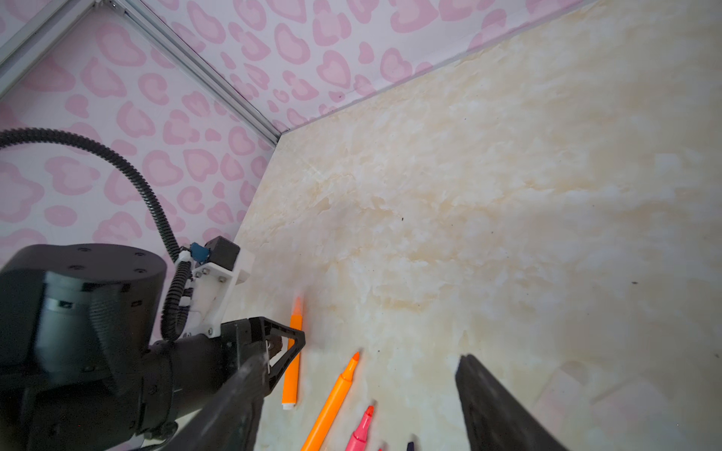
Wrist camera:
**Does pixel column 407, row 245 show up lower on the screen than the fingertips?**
No.

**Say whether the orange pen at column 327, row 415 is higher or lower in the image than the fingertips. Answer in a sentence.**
The orange pen at column 327, row 415 is lower in the image.

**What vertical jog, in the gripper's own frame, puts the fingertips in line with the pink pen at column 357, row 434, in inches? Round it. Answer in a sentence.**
The up/down move of the end effector in its own frame that lines it up with the pink pen at column 357, row 434 is 7 in down.

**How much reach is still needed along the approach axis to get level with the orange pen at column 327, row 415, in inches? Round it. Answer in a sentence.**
In the pointing direction, the distance still to close between the jaws and the orange pen at column 327, row 415 is 3 in.

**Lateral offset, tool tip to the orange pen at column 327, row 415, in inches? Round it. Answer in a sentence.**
Lining my fingers up with the orange pen at column 327, row 415 takes a sideways move of 1 in to the left.

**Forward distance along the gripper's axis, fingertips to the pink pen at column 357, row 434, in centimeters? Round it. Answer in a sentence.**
Along the gripper's pointing direction, the pink pen at column 357, row 434 lies ahead of the fingertips by 6 cm.

